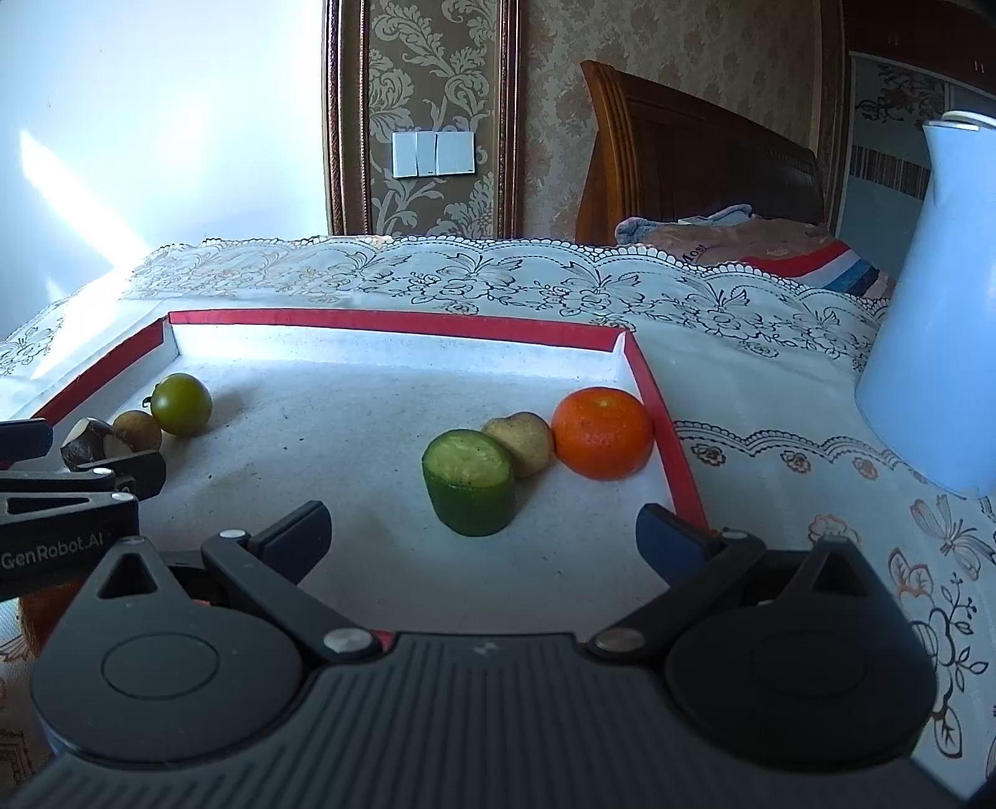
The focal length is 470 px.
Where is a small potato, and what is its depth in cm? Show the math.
Pixel: (520, 442)
Edge pixels: (505, 416), (546, 467)
Size in pixels = √((546 - 505)² + (467 - 416)²) = 65 px
True size ≈ 2.6 cm
Distance = focal length × true size / size in pixels = 470 × 2.6 / 65 = 18.8 cm
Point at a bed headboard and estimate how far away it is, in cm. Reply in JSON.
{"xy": [696, 155], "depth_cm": 112.6}
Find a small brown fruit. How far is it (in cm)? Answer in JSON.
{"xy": [139, 429], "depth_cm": 17.9}
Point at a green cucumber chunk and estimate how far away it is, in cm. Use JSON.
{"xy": [469, 491], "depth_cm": 15.4}
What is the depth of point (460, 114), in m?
0.79
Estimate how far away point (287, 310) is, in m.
0.27
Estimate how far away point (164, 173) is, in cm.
61.0
